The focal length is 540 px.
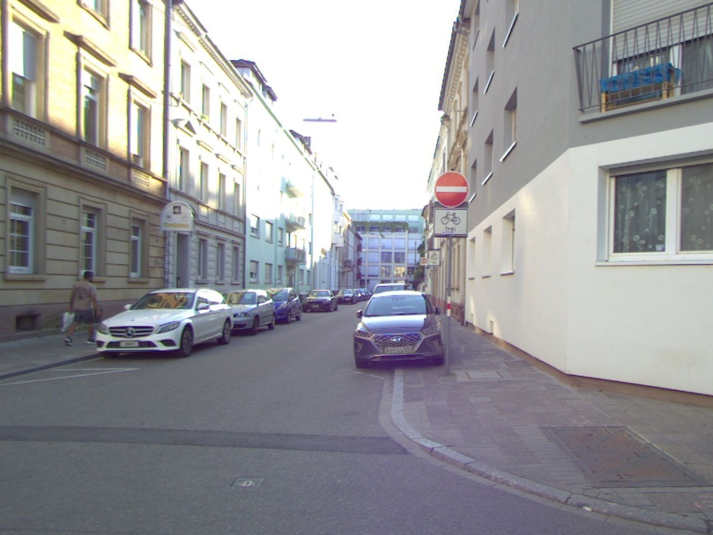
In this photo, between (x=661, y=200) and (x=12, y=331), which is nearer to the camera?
(x=661, y=200)

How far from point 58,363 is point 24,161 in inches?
238

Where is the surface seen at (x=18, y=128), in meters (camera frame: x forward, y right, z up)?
(13.99, -8.15, 3.23)

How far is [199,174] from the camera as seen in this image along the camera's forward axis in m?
26.5

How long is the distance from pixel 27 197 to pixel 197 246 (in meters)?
11.9

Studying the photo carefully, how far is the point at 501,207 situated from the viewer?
12.5m

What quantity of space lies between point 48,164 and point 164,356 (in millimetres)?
6980

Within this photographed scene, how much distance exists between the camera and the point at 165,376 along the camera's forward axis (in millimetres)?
8839

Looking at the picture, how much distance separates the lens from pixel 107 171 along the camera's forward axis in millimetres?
17977

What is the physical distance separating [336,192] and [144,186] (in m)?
51.2

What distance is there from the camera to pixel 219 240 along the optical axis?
29008 mm

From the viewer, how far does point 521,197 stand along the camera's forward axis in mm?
10473

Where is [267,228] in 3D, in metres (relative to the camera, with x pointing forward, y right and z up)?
(39.43, -6.30, 2.64)

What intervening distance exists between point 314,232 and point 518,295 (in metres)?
48.7

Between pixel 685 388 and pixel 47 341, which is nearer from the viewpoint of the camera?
pixel 685 388

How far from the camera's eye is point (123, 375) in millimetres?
9092

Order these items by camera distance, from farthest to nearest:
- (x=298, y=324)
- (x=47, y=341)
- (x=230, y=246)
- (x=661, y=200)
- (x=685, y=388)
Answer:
(x=230, y=246) → (x=298, y=324) → (x=47, y=341) → (x=661, y=200) → (x=685, y=388)

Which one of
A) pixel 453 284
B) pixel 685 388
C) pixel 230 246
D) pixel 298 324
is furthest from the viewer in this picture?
pixel 230 246

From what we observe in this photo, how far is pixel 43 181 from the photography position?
49.1 ft

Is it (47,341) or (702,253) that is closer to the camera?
(702,253)

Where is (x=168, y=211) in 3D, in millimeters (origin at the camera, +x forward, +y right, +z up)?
(21136, -7037, 2020)

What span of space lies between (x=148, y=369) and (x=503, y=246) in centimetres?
828

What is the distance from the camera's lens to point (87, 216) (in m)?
17.5
